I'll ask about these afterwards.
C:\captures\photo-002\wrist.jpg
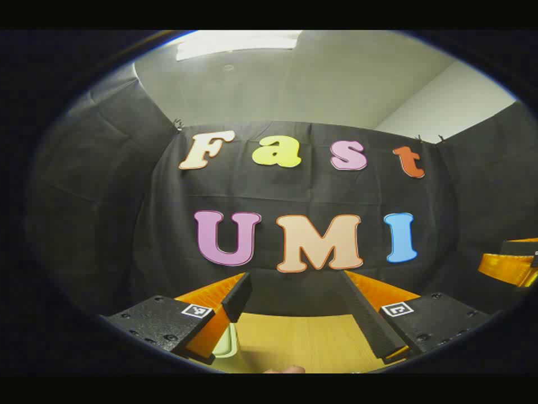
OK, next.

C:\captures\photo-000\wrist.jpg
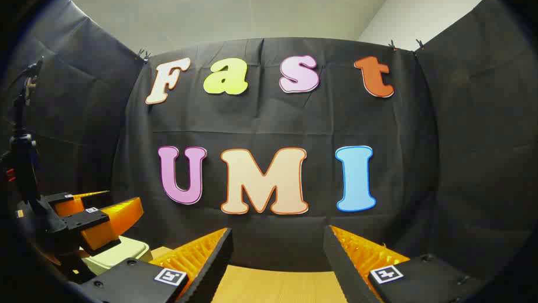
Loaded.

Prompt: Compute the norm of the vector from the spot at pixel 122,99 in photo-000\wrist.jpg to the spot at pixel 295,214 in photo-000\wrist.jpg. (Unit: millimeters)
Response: ~1153mm

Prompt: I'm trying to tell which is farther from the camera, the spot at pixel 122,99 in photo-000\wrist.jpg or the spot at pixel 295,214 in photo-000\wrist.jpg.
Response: The spot at pixel 122,99 in photo-000\wrist.jpg is the farther one.

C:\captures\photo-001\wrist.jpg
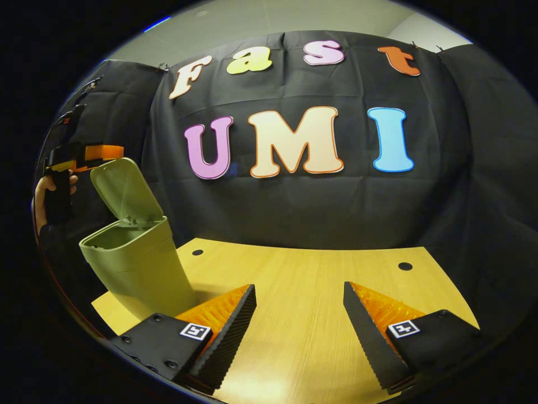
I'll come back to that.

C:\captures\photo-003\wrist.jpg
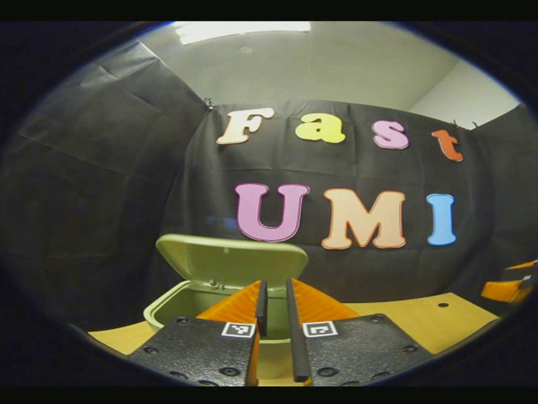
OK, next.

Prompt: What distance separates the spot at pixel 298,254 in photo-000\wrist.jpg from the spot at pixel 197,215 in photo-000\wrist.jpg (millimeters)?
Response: Just about 459mm.

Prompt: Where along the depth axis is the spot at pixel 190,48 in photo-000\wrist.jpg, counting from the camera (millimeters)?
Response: Maybe 939mm.

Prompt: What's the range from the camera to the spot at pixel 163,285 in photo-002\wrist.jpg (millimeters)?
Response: It's roughly 777mm from the lens.

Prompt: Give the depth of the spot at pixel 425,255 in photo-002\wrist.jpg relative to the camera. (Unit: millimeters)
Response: It's roughly 537mm from the lens.

